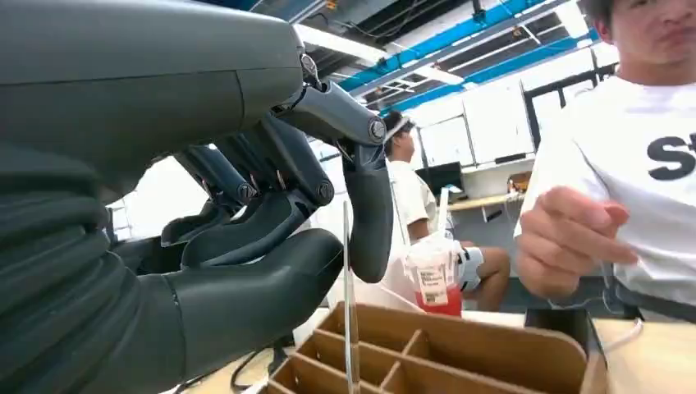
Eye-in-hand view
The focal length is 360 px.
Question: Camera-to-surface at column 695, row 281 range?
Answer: 51.9 cm

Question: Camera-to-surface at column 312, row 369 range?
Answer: 24.4 cm

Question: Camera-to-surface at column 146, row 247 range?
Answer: 86.9 cm

